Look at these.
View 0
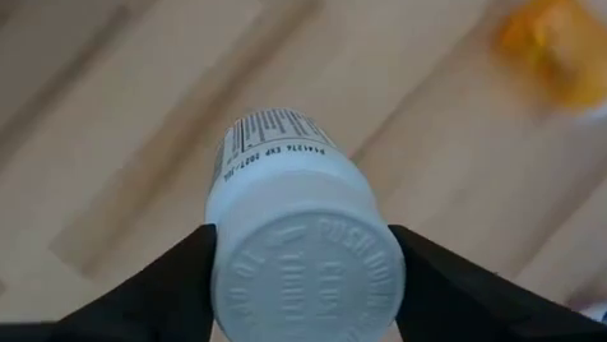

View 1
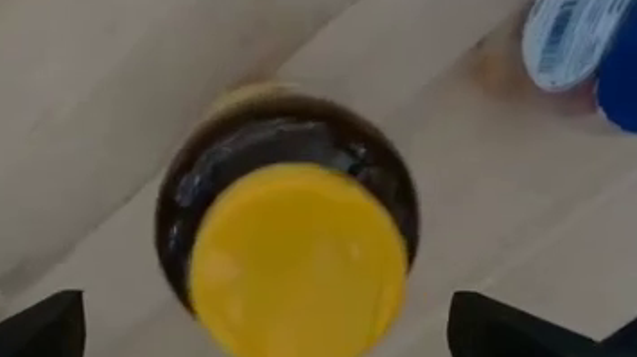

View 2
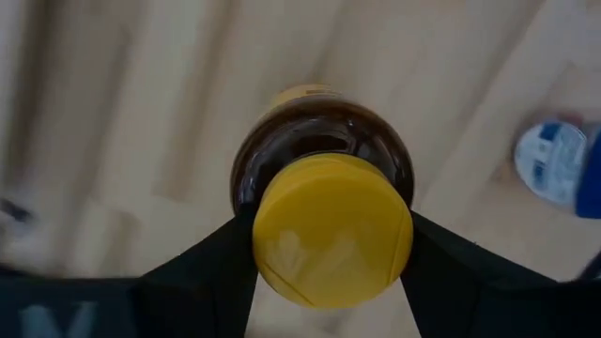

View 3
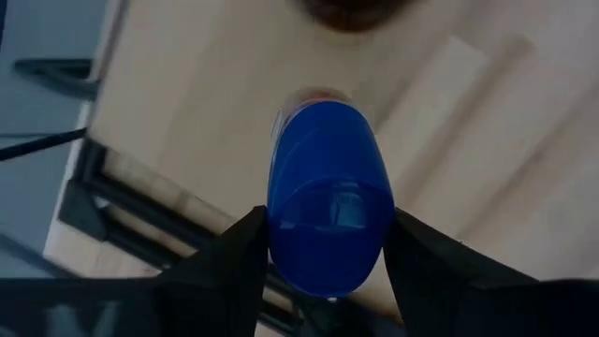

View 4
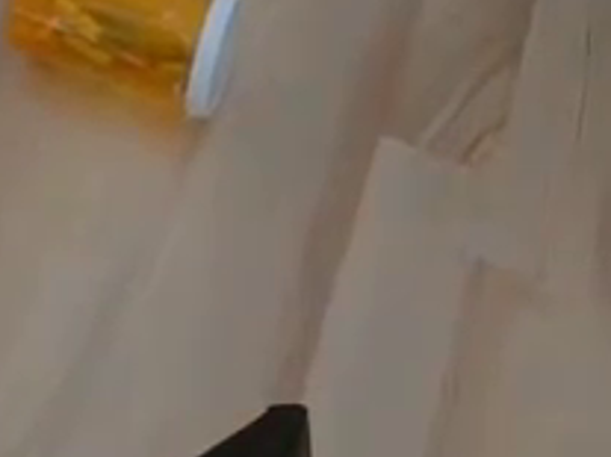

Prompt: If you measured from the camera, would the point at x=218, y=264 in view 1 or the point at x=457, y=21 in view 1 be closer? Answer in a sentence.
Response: The point at x=218, y=264 in view 1 is nearer.

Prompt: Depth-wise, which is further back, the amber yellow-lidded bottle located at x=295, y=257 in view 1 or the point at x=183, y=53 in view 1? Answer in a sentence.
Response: The more distant is the point at x=183, y=53 in view 1.

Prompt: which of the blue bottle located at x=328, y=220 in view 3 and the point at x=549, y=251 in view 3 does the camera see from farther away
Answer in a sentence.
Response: My answer is the point at x=549, y=251 in view 3.

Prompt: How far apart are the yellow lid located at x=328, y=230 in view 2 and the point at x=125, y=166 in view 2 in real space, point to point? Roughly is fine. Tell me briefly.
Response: Roughly 0.25 m in a straight line.

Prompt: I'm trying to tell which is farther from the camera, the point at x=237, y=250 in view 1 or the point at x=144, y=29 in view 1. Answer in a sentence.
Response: I'd go with the point at x=144, y=29 in view 1.

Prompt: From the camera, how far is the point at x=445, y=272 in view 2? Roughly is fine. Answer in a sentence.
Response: It's 0.07 m away.

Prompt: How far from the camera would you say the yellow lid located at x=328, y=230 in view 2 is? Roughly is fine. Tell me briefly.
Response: Looks like 0.08 m.

